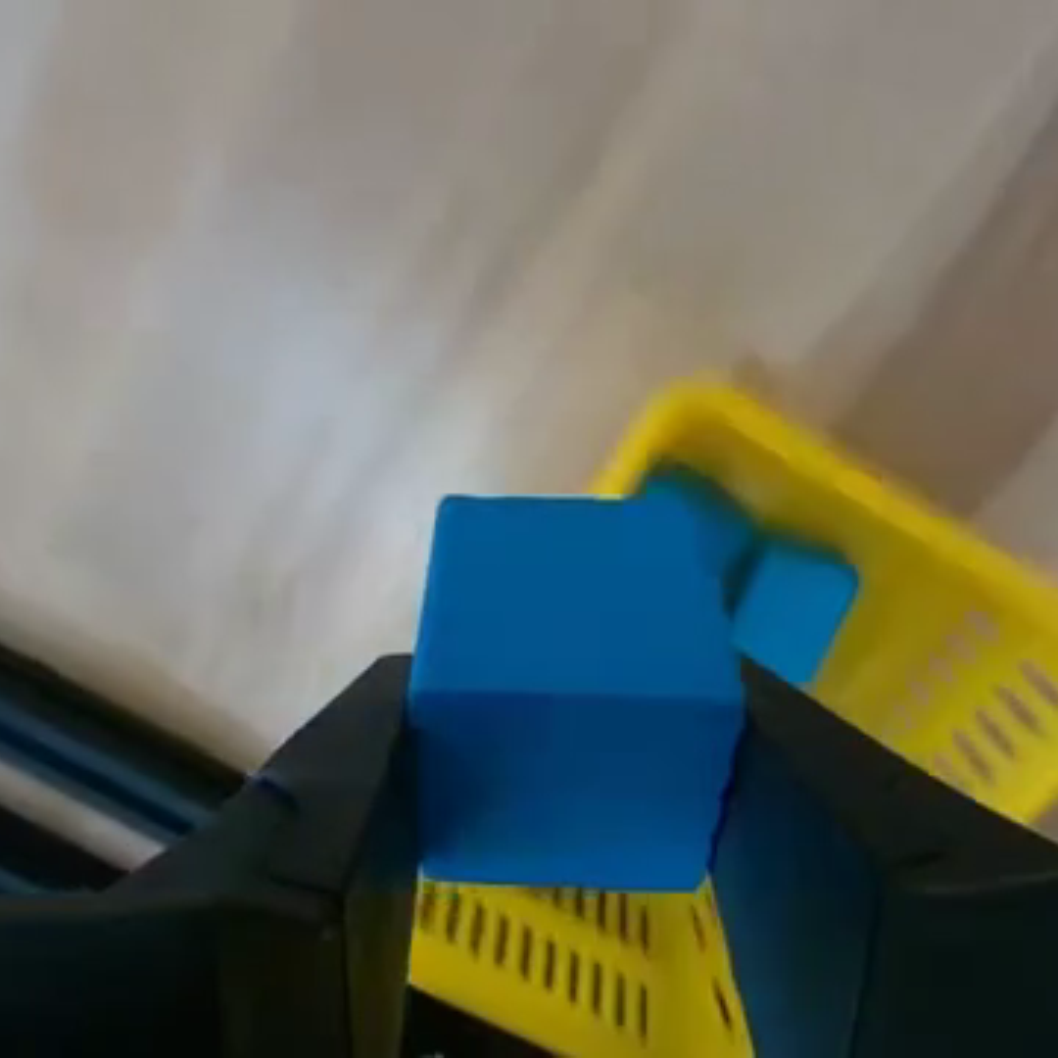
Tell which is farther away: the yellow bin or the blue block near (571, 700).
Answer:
The yellow bin.
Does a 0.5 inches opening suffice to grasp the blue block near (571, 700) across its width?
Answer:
No.
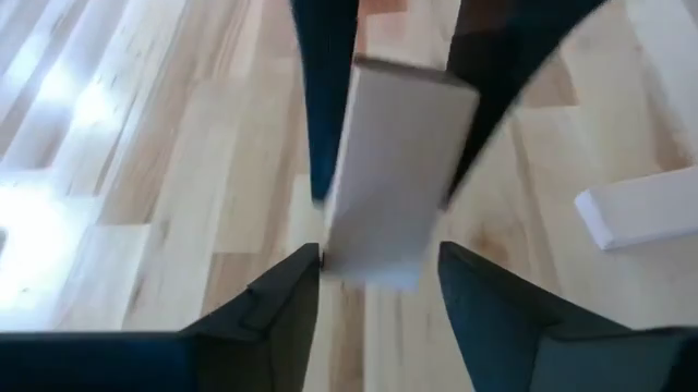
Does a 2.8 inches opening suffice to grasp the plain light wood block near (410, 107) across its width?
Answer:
Yes.
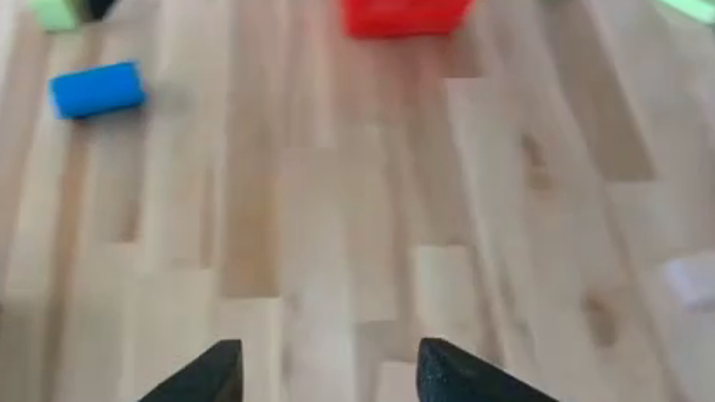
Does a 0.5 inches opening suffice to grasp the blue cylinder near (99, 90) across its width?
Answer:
No.
